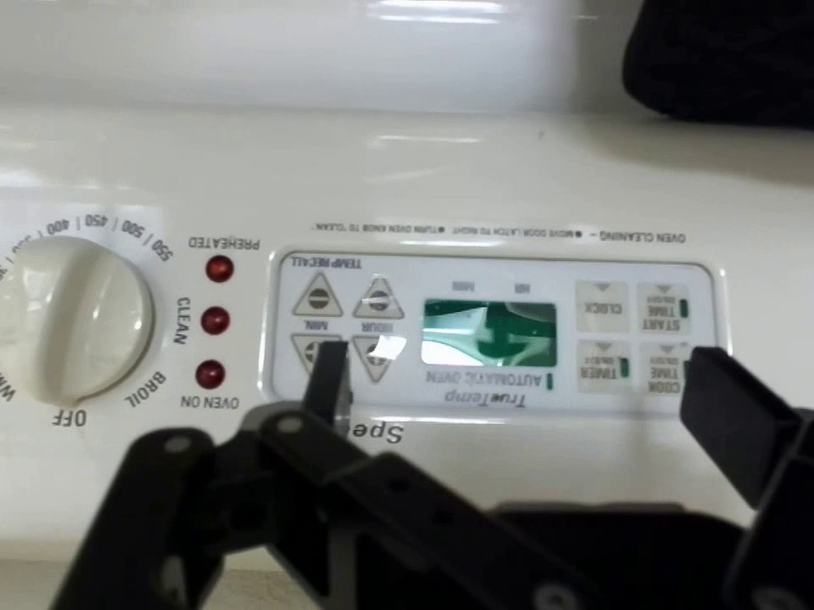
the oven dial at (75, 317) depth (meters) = 0.192
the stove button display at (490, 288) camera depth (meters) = 0.208
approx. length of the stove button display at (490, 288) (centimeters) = 15.0
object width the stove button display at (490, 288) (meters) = 0.054
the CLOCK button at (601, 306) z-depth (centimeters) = 20.7
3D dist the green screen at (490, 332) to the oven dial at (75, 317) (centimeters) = 13.1
